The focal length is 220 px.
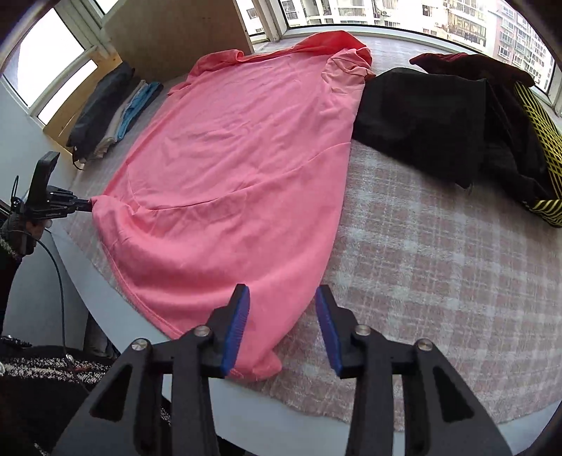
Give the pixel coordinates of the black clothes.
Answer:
(457,133)

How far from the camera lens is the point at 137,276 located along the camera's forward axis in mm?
219

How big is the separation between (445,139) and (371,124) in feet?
0.305

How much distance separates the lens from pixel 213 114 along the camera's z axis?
0.316 meters

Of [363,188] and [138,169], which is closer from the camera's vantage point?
[363,188]

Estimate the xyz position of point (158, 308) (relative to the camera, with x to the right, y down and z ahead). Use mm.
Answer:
(-133, 81, 197)

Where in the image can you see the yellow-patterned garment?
(547, 135)

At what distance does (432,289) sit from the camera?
149 mm

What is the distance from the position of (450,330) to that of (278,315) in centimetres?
15.3

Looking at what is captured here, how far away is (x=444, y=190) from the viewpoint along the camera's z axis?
17.5cm

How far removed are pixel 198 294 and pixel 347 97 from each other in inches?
11.99

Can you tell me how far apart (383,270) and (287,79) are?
1.099 feet

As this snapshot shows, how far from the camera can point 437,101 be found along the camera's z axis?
0.151 m

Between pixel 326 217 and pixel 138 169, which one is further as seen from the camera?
pixel 138 169

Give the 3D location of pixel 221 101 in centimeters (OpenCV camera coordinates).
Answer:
(-10.8, -24.0, 33.0)

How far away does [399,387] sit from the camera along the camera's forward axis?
12.5 centimetres

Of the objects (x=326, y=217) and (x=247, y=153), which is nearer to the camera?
(x=326, y=217)

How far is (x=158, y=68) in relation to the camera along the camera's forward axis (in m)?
0.477

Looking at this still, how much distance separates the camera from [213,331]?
7.9 centimetres
